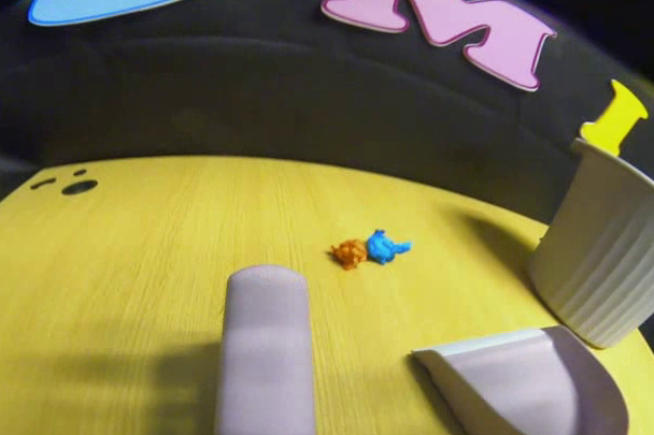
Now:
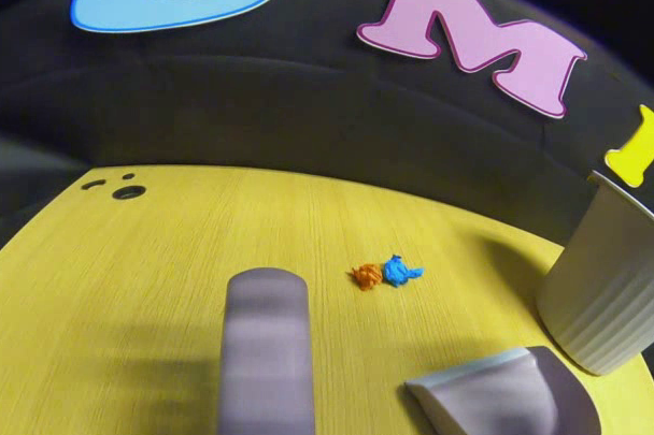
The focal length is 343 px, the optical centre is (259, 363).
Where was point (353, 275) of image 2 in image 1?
[333, 254]
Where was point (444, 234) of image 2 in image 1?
[425, 212]
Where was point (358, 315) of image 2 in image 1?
[344, 295]
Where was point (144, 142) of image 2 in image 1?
[96, 136]
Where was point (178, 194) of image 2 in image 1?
[133, 187]
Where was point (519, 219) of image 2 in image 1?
[499, 197]
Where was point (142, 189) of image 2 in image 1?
[94, 184]
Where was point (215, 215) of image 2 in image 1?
[173, 203]
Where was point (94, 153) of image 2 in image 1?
[43, 152]
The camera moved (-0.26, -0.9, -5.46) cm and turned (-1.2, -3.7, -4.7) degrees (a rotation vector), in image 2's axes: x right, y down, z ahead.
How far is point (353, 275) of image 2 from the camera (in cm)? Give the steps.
Match in image 1: (333, 254)
Lens distortion: too large to triangulate
Depth by eye ~ 37.5 cm
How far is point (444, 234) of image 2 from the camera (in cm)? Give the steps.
Match in image 1: (425, 212)
Lens distortion: too large to triangulate
Depth by eye ~ 46.7 cm
